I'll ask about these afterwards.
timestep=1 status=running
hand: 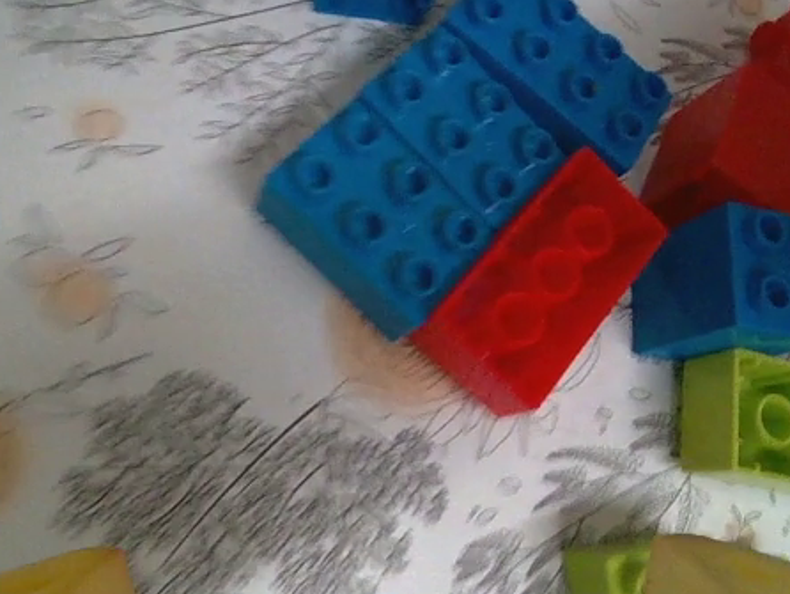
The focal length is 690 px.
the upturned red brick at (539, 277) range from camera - 16.4 centimetres
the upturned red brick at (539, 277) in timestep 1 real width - 3.2 centimetres
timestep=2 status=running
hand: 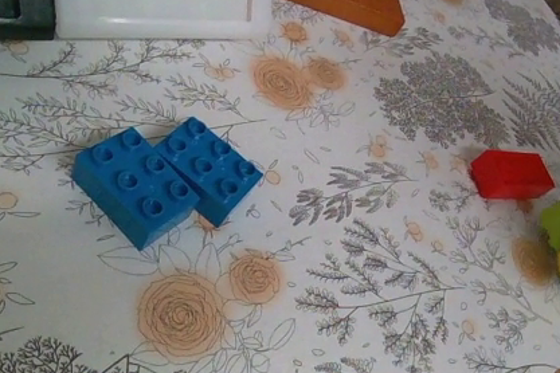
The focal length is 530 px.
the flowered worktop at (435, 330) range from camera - 30.5 centimetres
